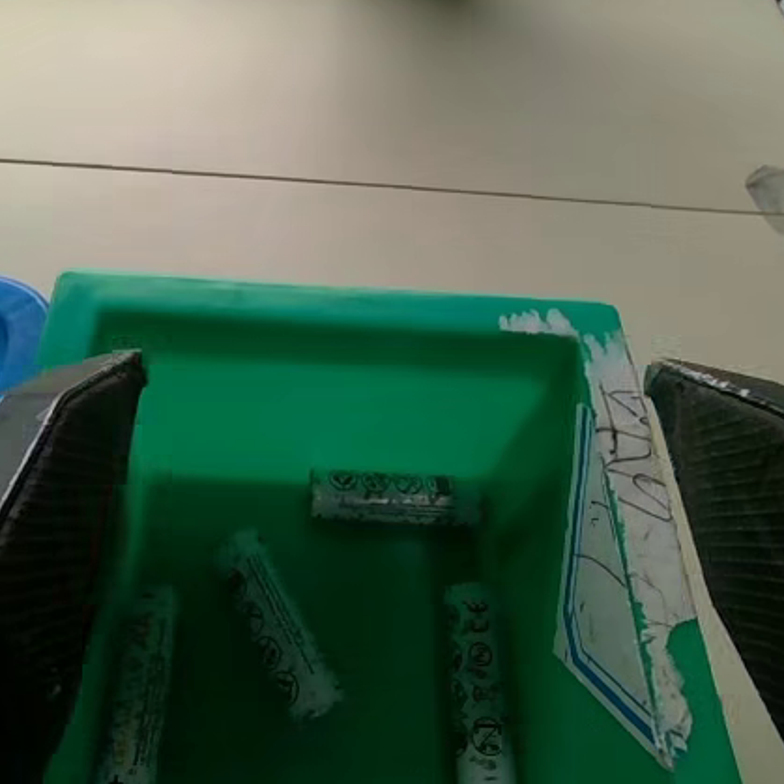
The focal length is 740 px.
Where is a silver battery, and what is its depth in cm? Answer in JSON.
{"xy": [294, 663], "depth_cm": 17.4}
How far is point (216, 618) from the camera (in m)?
0.19
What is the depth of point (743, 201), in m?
0.31
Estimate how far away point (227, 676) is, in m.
0.18
